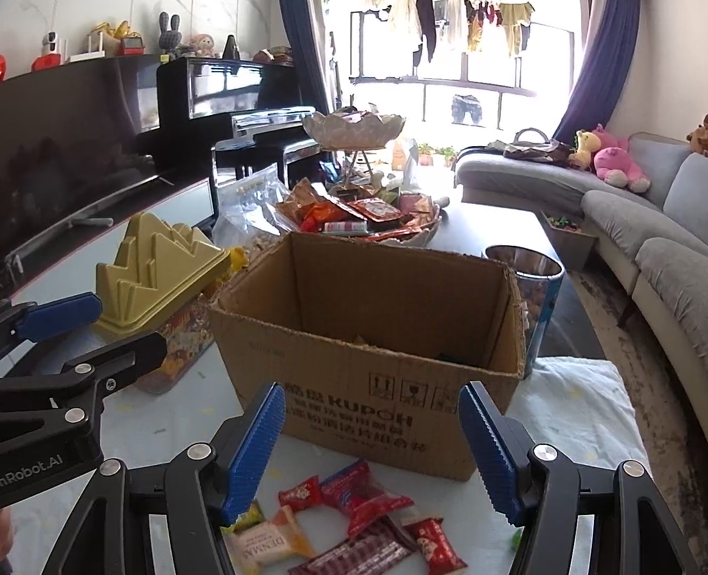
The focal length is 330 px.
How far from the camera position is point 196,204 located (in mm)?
1534

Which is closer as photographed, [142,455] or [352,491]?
[352,491]

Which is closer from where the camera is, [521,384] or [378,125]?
[521,384]

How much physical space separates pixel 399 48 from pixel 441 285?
3.818 metres

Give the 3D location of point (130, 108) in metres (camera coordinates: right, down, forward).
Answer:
(-1.245, -0.990, 1.312)

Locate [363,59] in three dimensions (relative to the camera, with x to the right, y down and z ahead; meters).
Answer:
(0.085, -2.896, 3.463)

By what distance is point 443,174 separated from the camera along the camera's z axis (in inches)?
127.04

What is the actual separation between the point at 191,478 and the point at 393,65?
4.380 m

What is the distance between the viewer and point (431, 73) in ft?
10.949

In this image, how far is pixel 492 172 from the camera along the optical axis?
163.5 cm

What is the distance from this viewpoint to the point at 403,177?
31.57 inches

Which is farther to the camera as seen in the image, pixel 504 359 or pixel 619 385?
pixel 619 385

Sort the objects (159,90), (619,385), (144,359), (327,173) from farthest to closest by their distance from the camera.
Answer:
1. (159,90)
2. (327,173)
3. (619,385)
4. (144,359)

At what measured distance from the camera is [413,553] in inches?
7.70

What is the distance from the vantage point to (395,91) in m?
3.570

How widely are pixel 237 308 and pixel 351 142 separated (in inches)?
14.68

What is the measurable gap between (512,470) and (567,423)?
1.037 ft

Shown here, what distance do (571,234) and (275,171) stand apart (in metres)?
1.391

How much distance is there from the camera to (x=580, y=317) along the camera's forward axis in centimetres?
46.4

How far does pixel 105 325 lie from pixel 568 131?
285.0cm

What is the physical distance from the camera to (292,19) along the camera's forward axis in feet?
6.671

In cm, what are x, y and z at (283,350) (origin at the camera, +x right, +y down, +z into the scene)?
(-4.9, 4.4, 22.5)

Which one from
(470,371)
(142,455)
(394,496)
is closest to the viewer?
(470,371)
